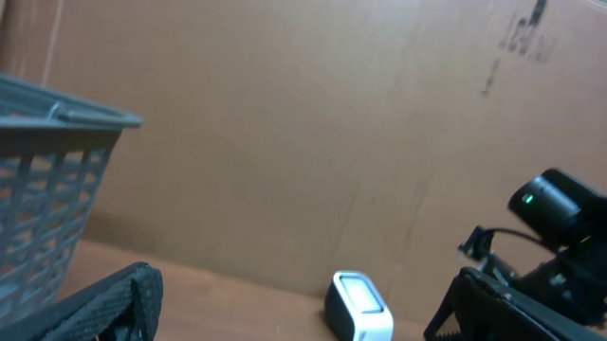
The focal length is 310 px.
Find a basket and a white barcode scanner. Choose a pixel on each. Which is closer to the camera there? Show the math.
Basket: at (60, 131), depth ≈ 22.9 cm
White barcode scanner: at (357, 312), depth ≈ 51.5 cm
Depths: 22.9 < 51.5
Answer: basket
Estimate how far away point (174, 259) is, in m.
0.641
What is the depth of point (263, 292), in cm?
61.5
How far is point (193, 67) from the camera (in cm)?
59.2
